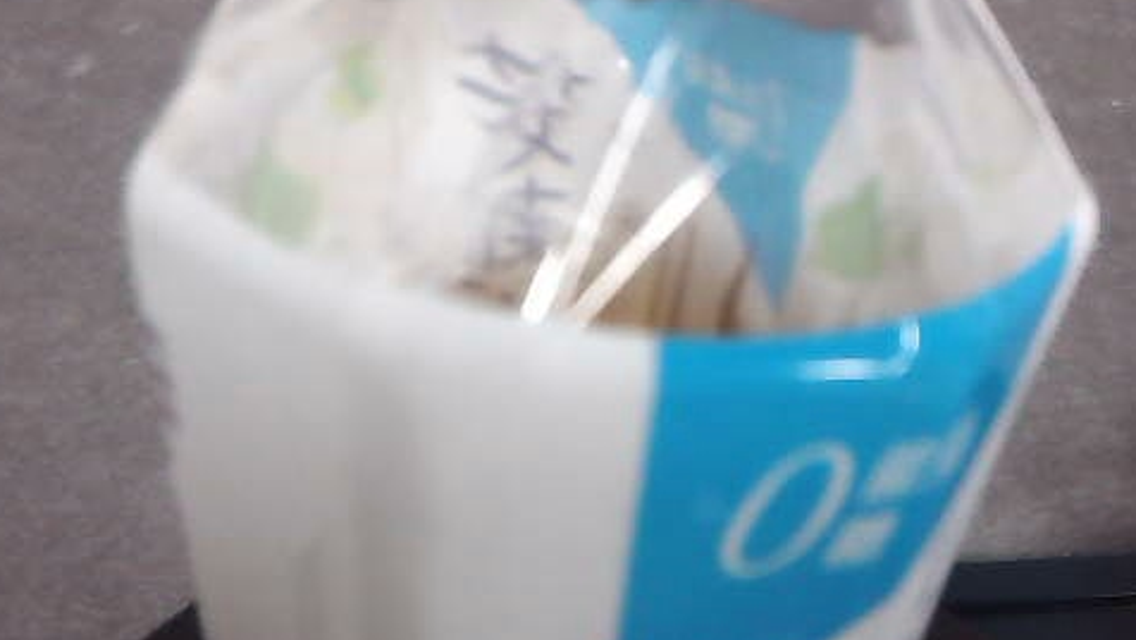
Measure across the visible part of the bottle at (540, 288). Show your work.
Physical size ≈ 27.3 cm
Endpoints: (137, 288), (1070, 288)
Size in the image = 1070 − 137 = 933 px
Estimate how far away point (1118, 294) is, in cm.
32.5
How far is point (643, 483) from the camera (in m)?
0.063
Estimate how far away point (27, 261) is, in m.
0.325
